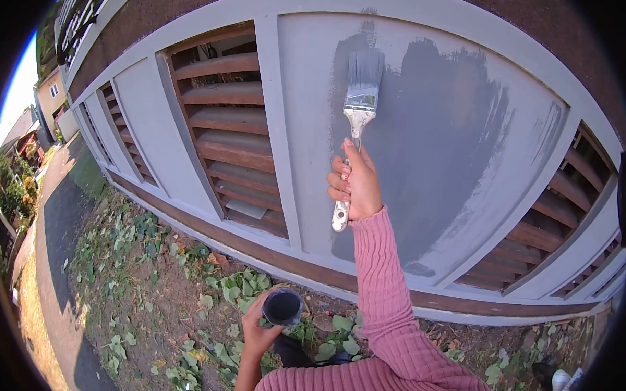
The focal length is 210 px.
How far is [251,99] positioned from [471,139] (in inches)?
19.32

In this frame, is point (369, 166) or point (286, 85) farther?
point (286, 85)

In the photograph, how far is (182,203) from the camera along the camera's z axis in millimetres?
1019

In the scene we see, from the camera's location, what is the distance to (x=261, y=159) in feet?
2.00

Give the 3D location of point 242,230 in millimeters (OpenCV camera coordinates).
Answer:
(-326, 158, 922)

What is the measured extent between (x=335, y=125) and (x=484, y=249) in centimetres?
56.1

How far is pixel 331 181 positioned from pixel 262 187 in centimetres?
43.7

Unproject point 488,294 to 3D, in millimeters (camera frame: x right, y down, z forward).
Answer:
(831, 459, 647)

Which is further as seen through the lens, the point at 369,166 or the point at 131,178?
the point at 131,178

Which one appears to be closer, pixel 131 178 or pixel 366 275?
pixel 366 275

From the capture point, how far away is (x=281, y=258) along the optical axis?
3.429 ft

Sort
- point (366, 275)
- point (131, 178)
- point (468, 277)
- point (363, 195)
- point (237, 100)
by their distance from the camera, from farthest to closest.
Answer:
point (131, 178) > point (468, 277) > point (237, 100) > point (366, 275) > point (363, 195)

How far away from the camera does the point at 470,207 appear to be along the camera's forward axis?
1.305 ft

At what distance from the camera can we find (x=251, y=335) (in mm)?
295

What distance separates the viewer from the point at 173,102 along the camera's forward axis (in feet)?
1.67

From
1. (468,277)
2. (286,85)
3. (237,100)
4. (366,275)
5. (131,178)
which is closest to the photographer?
(366,275)

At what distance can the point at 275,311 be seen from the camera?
0.39 metres

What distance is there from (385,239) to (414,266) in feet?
1.68

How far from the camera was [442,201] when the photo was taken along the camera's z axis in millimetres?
422

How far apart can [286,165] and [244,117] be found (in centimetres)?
20.1

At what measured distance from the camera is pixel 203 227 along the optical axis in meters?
1.25

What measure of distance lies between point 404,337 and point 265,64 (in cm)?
51.7

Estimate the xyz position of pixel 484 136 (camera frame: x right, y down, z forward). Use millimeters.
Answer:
(314, -110, 279)
